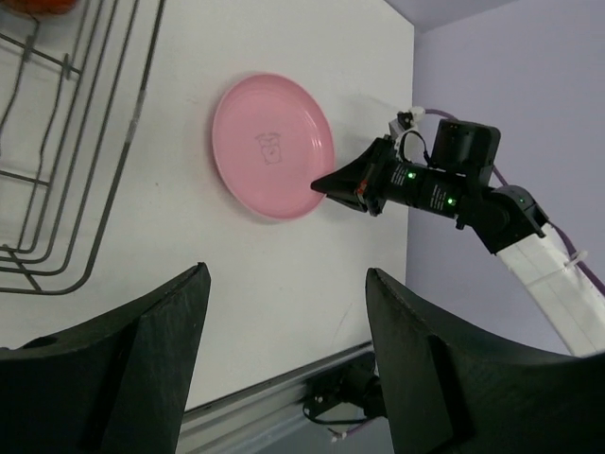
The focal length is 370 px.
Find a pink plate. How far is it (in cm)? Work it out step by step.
Location: (271, 145)
Opposite edges: (240, 81), (306, 212)
Size in the image = sqrt((306 - 240)**2 + (212 - 81)**2) = 147 px
Actual size ~ 20.6 cm
Depth = focal length * actual size / size in the image = 370 * 20.6 / 147 = 51.9 cm
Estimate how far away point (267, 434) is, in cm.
56.6
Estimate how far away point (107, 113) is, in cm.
38.2
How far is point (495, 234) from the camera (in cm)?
42.4
